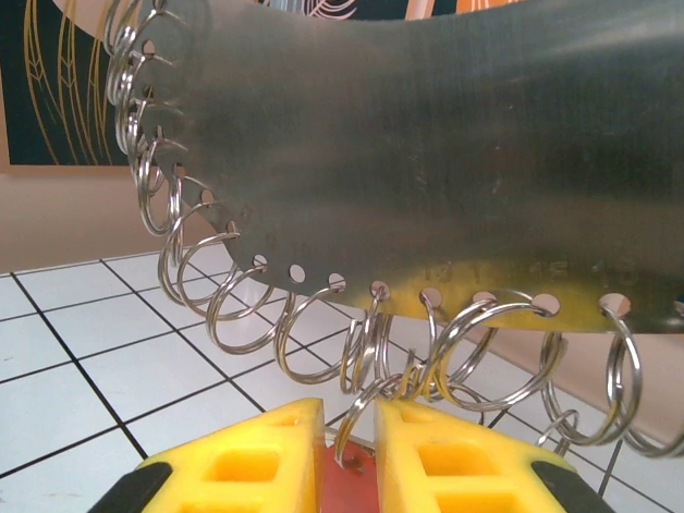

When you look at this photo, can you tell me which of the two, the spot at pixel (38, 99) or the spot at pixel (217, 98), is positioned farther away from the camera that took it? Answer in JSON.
{"answer": "spot at pixel (38, 99)"}
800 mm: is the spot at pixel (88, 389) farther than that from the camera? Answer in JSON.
{"answer": false}
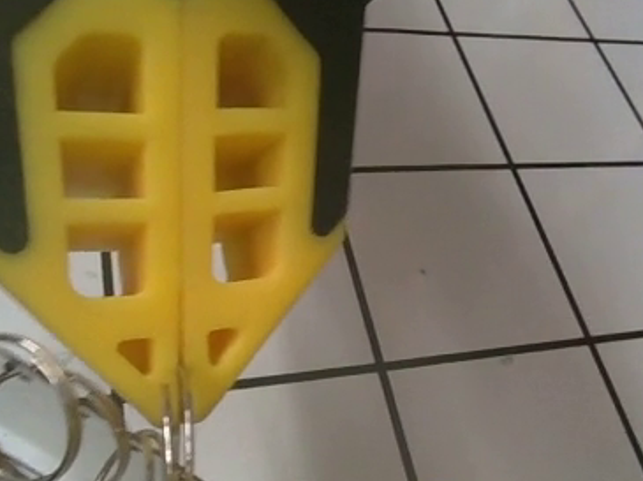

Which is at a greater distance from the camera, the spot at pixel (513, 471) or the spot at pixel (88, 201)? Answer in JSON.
{"answer": "spot at pixel (513, 471)"}
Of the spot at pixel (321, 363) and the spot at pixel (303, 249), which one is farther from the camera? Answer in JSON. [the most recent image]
{"answer": "spot at pixel (321, 363)"}
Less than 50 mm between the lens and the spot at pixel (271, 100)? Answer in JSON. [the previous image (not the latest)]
{"answer": false}
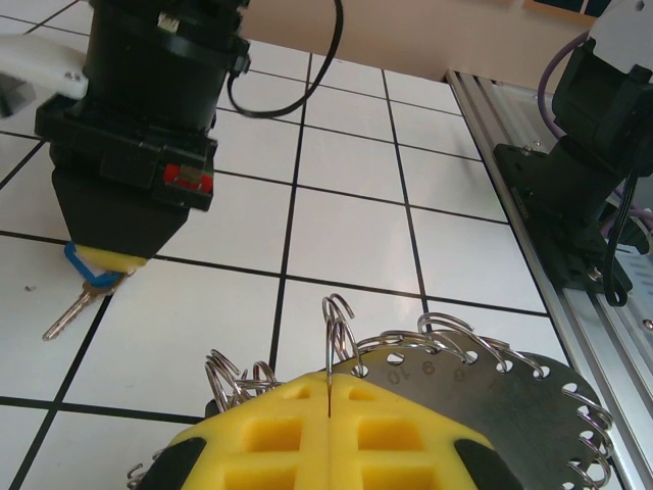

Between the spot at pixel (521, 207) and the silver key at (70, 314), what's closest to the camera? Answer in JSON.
{"answer": "silver key at (70, 314)"}
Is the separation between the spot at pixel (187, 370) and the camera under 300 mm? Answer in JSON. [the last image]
{"answer": true}
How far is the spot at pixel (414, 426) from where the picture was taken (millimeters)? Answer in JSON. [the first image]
{"answer_mm": 74}
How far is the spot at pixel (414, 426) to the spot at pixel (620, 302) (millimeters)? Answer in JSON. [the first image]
{"answer_mm": 39}
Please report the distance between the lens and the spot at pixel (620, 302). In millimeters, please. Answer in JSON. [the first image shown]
{"answer_mm": 66}
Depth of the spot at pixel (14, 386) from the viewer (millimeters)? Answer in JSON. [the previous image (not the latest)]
{"answer_mm": 238}
